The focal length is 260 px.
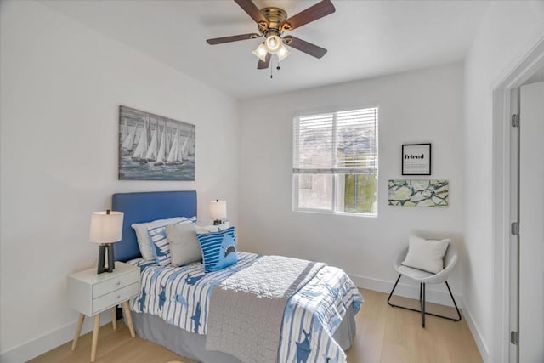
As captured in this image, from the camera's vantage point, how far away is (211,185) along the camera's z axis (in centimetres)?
373

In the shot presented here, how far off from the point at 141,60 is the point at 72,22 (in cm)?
64

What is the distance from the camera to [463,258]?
2775 millimetres

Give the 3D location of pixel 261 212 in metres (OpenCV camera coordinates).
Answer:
(-0.17, 0.49, 4.08)

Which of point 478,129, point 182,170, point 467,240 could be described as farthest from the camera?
point 182,170

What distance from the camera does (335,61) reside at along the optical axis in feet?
9.30

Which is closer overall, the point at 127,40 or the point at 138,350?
the point at 138,350

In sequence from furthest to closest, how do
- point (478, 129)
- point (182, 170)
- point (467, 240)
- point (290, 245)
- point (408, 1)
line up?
point (290, 245) > point (182, 170) > point (467, 240) > point (478, 129) > point (408, 1)

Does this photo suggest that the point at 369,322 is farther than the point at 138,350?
Yes

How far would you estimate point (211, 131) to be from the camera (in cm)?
373

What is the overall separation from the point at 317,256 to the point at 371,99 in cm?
223

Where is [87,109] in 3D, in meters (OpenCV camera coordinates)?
(-1.67, -0.65, 2.31)

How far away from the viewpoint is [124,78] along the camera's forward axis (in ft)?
8.55

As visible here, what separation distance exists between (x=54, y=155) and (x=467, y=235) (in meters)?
3.92

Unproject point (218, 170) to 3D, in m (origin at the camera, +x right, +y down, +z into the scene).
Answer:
(-0.81, -0.17, 3.85)

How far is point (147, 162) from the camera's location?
2816mm

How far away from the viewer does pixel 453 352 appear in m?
2.11

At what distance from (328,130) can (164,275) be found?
2.71m

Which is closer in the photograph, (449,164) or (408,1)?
(408,1)

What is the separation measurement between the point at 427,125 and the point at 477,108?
2.41ft

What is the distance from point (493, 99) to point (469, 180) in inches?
37.3

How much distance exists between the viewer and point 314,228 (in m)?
3.65

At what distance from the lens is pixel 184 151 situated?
128 inches
